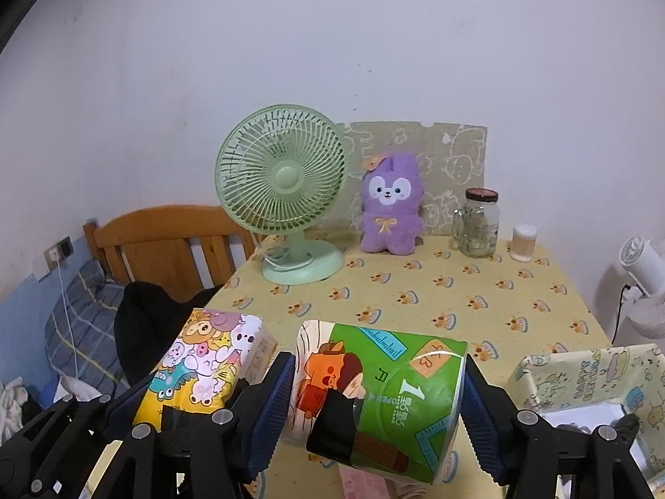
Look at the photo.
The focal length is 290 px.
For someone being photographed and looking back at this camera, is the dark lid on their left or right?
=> left
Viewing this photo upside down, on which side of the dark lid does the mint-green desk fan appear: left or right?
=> right
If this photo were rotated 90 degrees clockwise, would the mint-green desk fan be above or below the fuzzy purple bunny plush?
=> above
